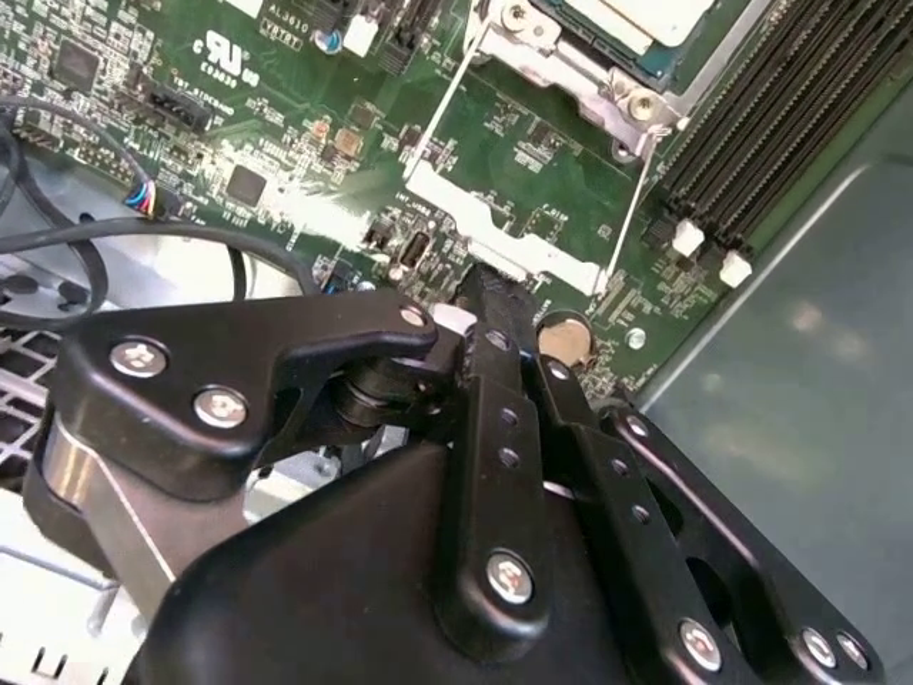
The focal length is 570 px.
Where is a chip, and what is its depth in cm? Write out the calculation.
Pixel: (246, 186)
Opposite edges: (231, 178), (262, 194)
Apparent span = √((262 - 231)² + (194 - 178)²) = 35 px
True span ≈ 1.1 cm
Distance from the camera = focal length · true span / apparent span = 570 · 1.1 / 35 = 17.9 cm
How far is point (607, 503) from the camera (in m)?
0.085
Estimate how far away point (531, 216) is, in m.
0.191
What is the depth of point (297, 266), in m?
0.183
